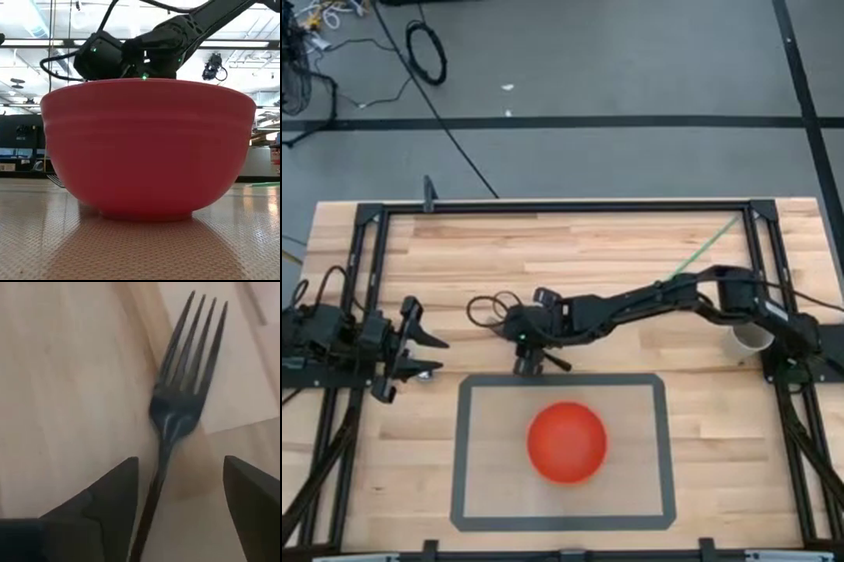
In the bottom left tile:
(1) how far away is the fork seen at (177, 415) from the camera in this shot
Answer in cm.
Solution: 10.6 cm, roughly.
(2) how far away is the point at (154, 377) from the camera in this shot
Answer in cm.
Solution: 11.4 cm, roughly.
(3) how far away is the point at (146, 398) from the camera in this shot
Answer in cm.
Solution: 11.1 cm, roughly.
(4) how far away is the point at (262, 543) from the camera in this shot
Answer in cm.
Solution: 7.1 cm, roughly.
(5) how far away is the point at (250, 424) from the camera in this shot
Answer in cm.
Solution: 11.1 cm, roughly.
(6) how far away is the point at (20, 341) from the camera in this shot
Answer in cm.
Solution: 11.5 cm, roughly.
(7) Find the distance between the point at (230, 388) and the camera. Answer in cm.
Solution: Approximately 11.5 cm.
